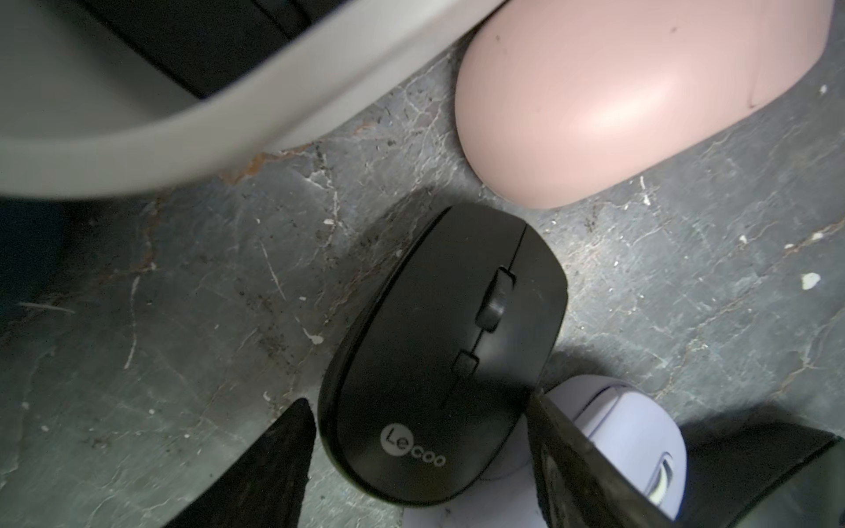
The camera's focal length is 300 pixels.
What lateral correction lines the TCP up with the pink mouse near <597, 85>? (in mm) Use a full sentence. The side offset from the fingertips to the pink mouse near <597, 85> works out to 41 millimeters to the right.
how much distance between gripper fingers and the black mouse near <432, 375>
(in mm) Use a full sentence. The gap between the jaw tips and the black mouse near <432, 375> is about 23 millimeters.
In the wrist camera, up or down from the end effector centerline, how far is the pink mouse near <597, 85>? (in mm) Use a full sentence. Viewed through the wrist-mounted camera, the pink mouse near <597, 85> is displaced vertically from the gripper's boresight by 89 millimeters up.
